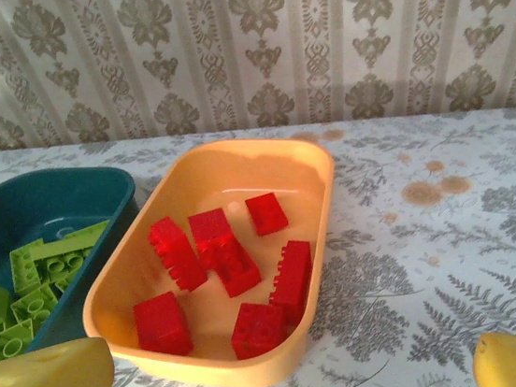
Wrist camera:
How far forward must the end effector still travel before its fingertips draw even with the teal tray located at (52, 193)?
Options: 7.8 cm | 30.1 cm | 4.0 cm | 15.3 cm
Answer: 30.1 cm
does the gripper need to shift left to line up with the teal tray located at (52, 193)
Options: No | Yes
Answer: Yes
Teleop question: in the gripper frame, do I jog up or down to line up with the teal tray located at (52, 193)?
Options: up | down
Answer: down
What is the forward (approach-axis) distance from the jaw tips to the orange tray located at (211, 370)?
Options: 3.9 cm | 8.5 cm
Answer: 8.5 cm
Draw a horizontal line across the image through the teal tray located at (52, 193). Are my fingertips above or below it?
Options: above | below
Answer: below
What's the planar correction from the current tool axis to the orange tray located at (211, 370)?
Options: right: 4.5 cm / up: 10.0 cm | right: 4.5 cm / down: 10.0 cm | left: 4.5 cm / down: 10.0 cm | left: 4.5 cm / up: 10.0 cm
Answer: left: 4.5 cm / down: 10.0 cm
